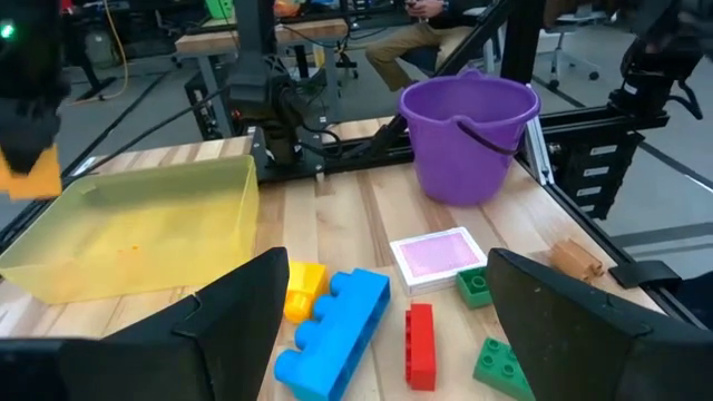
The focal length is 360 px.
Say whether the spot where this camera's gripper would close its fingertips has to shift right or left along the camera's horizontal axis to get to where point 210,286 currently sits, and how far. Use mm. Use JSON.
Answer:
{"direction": "left", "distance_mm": 42}

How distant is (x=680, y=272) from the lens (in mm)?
1390

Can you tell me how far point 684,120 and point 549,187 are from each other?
268.6 cm

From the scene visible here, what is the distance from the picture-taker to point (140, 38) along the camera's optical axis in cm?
435.4

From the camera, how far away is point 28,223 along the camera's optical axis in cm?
51.1

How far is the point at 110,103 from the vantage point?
146.23 inches

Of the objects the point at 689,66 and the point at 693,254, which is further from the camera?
the point at 693,254

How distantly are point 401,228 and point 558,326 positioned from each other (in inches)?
15.31

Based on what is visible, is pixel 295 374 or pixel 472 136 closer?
pixel 295 374

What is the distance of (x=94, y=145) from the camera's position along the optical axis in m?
2.90

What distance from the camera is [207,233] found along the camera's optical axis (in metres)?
0.49

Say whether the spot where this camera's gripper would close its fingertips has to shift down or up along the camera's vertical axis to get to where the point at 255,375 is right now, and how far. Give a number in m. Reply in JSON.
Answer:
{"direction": "down", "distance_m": 0.020}

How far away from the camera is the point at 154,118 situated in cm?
324.5

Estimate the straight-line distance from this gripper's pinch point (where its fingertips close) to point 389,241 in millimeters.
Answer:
340

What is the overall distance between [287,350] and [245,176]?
1.003ft

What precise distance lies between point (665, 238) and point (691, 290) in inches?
59.70

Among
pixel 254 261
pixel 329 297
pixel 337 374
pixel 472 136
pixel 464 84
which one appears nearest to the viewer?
pixel 254 261

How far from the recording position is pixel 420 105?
1.644 ft

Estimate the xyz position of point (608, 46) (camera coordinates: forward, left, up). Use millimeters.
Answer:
(3648, -2561, 1614)

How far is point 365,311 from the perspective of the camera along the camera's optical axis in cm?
32.7

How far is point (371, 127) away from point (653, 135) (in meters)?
2.40

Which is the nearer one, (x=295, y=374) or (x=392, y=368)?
(x=295, y=374)

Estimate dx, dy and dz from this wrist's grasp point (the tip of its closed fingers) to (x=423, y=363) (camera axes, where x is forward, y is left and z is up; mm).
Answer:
(174, -41, -107)

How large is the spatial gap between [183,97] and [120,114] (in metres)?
0.58

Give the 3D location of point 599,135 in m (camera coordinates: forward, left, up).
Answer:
(0.600, -0.405, 0.115)

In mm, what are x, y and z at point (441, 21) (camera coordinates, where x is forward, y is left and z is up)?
(2159, -500, 1097)

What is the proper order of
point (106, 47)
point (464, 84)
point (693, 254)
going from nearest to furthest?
point (464, 84)
point (693, 254)
point (106, 47)
